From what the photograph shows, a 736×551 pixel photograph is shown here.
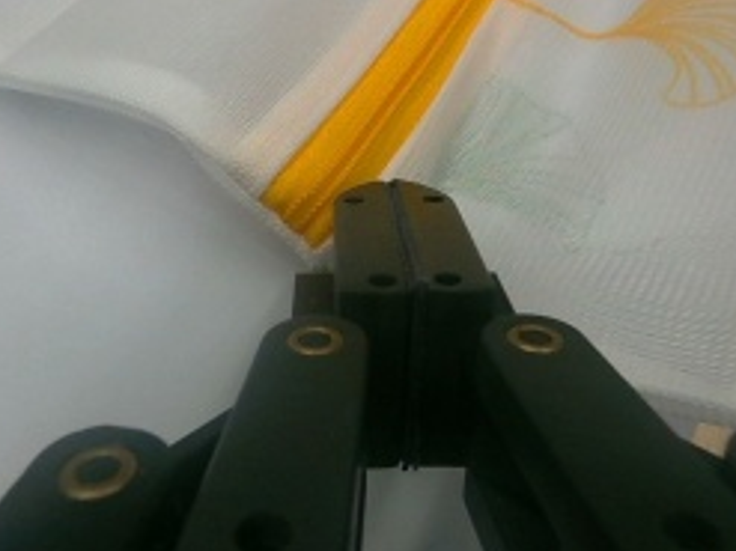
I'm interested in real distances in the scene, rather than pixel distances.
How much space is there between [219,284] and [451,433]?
48 millimetres

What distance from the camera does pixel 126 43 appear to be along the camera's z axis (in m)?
0.127

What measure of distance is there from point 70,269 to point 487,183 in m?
0.073

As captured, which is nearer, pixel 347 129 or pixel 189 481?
pixel 189 481

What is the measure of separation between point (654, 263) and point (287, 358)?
0.063 m

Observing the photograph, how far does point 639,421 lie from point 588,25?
0.100 meters

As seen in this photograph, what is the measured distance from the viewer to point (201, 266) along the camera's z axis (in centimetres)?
11.1

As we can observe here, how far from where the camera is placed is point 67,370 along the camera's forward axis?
4.02 inches

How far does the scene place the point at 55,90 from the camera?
12.3cm

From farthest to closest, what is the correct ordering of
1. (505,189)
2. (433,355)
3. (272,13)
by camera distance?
(272,13) → (505,189) → (433,355)

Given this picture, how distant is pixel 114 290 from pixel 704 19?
12.8 centimetres

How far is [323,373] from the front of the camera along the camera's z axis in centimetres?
6.8

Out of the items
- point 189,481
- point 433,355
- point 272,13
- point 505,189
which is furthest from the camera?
point 272,13

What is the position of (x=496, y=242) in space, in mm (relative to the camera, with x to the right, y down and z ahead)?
(20, -5, 103)

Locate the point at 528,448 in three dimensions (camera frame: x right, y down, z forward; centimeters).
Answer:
(1.5, 1.6, 6.3)

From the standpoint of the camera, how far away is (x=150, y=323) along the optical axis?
106 millimetres

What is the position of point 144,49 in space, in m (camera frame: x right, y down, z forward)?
(-0.045, -0.045, 0.126)

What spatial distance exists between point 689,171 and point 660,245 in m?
0.020

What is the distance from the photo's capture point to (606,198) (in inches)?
4.37

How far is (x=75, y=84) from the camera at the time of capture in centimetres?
12.1

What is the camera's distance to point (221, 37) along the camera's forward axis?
0.416ft

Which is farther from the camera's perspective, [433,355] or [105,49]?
[105,49]

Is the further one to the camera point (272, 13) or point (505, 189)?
point (272, 13)
